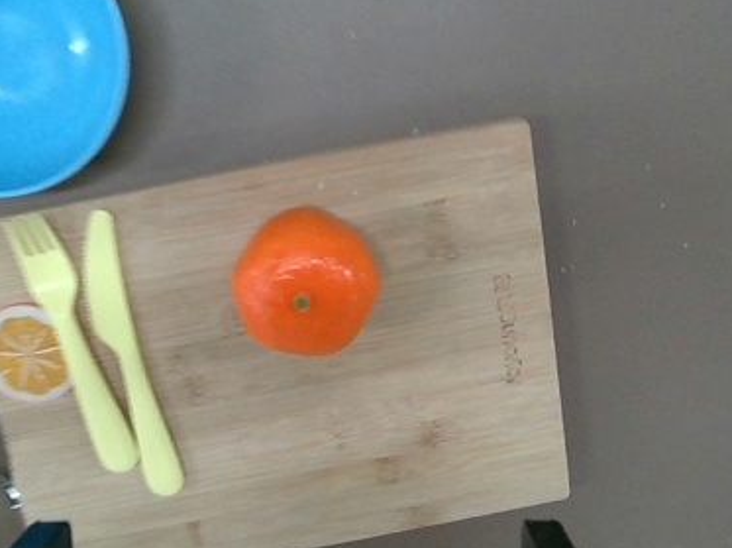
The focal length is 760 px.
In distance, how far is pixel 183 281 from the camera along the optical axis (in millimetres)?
417

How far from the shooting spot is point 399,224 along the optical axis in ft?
1.369

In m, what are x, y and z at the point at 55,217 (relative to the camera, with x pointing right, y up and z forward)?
(-0.166, 0.030, 0.400)

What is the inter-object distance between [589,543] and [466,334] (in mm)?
181

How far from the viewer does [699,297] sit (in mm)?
461

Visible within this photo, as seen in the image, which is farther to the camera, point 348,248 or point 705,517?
point 705,517

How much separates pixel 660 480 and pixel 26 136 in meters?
0.431

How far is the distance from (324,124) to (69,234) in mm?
150

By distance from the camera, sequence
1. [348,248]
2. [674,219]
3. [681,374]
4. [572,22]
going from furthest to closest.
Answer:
[681,374], [674,219], [572,22], [348,248]

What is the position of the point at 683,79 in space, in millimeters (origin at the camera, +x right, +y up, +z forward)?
(176, 108, 421)

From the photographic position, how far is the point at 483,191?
416 mm

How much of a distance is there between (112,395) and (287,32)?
224 mm

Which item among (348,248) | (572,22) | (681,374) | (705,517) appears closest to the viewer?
(348,248)

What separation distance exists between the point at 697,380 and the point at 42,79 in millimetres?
417

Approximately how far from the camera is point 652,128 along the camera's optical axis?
428mm

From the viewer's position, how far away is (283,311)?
0.368m

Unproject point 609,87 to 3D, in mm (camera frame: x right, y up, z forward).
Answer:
(134, 103, 419)

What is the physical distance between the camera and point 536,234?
426 mm

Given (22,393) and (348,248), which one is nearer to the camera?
(348,248)

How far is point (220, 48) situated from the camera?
396mm

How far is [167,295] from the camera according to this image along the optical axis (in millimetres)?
418

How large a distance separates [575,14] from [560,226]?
0.117 metres

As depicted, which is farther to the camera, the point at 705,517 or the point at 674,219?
the point at 705,517
